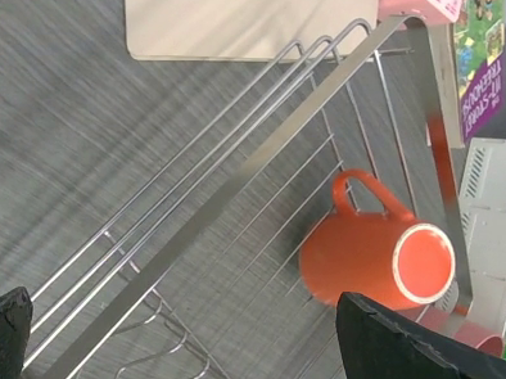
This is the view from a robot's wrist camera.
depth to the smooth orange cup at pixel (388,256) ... 14 inches
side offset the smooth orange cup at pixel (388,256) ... right by 5 inches
